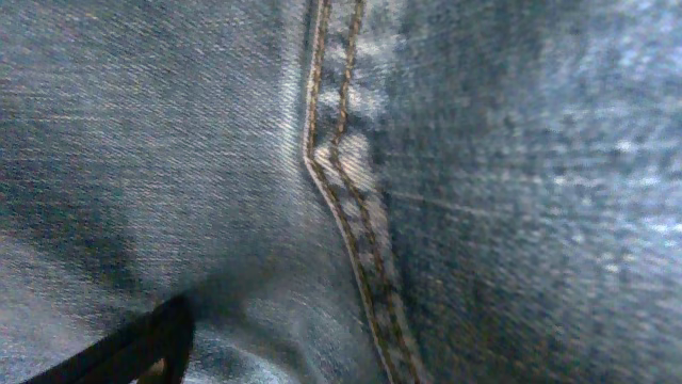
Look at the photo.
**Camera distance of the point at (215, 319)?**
98 millimetres

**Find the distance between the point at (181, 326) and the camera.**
80 millimetres

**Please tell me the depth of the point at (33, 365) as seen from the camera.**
98 millimetres

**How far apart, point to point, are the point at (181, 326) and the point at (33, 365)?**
56 millimetres

